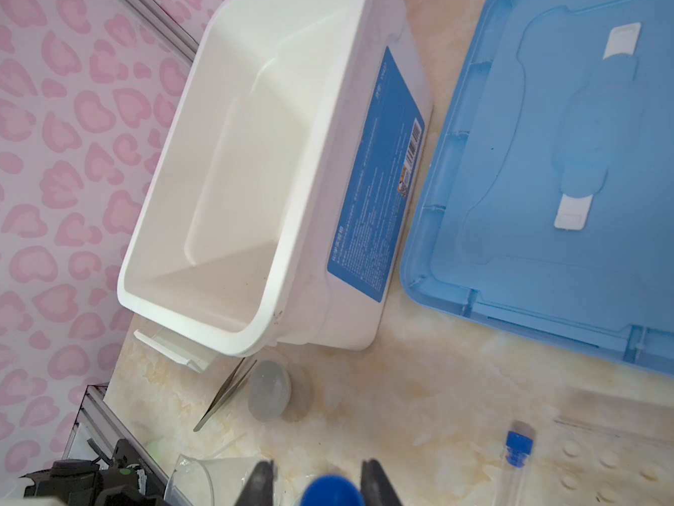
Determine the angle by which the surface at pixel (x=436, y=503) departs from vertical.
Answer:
90 deg.
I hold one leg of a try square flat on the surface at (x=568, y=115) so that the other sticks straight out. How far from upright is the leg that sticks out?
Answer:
1 deg.
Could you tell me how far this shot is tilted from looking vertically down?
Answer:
41 deg.
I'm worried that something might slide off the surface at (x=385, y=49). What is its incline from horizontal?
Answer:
83 deg.
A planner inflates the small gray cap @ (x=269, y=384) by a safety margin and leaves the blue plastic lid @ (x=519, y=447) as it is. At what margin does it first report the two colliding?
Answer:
21.5 cm.
